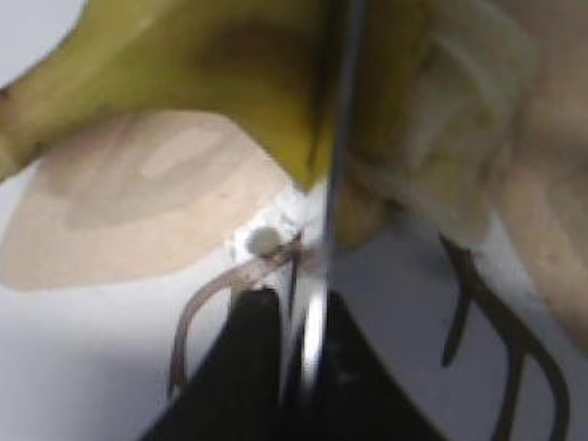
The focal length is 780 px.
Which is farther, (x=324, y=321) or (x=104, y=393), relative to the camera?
(x=104, y=393)

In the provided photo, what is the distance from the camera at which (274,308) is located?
0.111 meters

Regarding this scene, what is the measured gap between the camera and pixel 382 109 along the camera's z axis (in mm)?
115

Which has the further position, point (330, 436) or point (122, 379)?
point (122, 379)

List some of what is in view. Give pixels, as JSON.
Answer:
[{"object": "banana", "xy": [209, 39]}, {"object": "blade", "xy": [351, 21]}]

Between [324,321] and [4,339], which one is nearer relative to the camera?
[324,321]

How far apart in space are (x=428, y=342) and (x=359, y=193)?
0.084 feet

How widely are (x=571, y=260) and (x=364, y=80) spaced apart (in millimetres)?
41

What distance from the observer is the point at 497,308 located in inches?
4.83

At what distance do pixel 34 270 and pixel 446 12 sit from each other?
0.077 m

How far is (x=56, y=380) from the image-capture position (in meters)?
0.130

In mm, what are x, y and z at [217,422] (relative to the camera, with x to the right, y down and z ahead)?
(-8, 21, 83)

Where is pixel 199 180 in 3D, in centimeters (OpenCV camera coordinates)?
(-1.5, -0.6, 12.5)

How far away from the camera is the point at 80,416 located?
13.0cm

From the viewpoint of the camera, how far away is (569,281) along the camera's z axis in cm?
12.1

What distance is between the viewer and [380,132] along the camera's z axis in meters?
0.116

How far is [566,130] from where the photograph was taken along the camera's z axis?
4.67 inches
